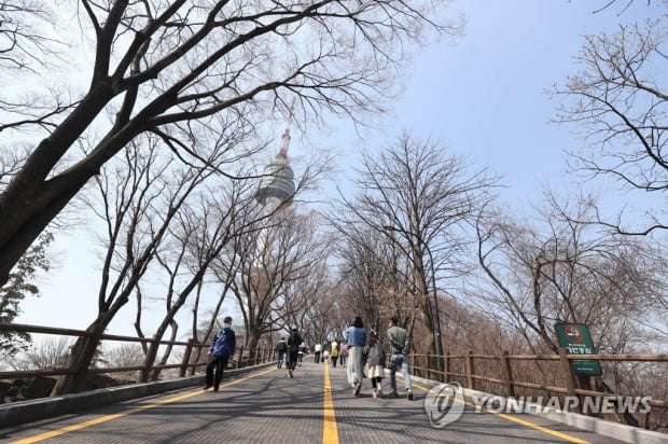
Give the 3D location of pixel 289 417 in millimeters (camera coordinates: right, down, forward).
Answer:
(-667, 2917, 4949)

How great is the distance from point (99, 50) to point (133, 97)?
834 millimetres

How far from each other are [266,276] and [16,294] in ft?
45.2

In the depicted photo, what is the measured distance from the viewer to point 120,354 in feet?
152

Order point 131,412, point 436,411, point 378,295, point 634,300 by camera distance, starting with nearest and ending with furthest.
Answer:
1. point 131,412
2. point 436,411
3. point 634,300
4. point 378,295

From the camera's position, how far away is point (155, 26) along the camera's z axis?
6.01 m

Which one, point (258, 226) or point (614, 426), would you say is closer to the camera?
point (614, 426)

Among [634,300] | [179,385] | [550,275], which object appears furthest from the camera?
[550,275]

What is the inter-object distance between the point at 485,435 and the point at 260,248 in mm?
20374

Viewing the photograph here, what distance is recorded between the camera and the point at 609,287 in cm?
1241

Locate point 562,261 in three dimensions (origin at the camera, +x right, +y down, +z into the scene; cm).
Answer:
(871, 150, 1262)

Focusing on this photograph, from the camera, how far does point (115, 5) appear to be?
5758mm

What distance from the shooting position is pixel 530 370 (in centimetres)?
1872

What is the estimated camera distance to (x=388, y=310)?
19.2 metres

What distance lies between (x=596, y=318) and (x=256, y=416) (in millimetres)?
14418

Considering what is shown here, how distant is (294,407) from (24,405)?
3721 mm

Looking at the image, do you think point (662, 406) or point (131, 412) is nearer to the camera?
point (662, 406)

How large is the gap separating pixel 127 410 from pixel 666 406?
730cm

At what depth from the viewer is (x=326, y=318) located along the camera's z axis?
52.2 meters

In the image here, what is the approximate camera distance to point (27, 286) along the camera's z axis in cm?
1784

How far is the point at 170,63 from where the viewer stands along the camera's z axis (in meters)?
6.14

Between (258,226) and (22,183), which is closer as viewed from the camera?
(22,183)

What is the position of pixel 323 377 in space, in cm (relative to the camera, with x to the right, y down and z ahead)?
(-41, 625, 1331)
